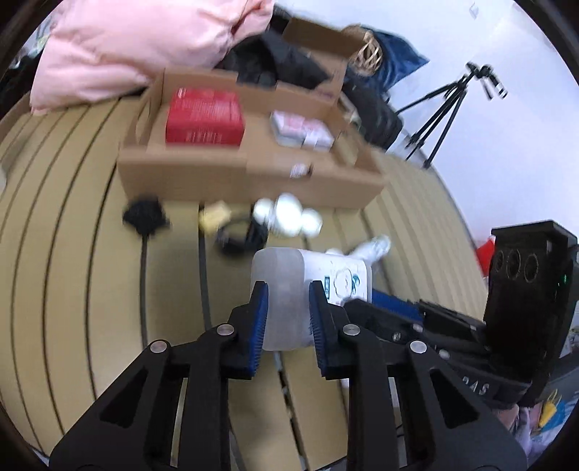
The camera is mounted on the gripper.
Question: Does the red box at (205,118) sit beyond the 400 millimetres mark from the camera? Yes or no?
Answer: No

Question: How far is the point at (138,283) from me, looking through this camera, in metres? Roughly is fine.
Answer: 0.16

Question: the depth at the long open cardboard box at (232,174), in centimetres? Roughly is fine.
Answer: 20

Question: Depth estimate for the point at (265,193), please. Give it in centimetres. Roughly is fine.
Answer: 24

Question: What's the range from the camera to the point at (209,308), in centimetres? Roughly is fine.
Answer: 18

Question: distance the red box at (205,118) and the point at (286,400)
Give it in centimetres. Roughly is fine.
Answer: 33

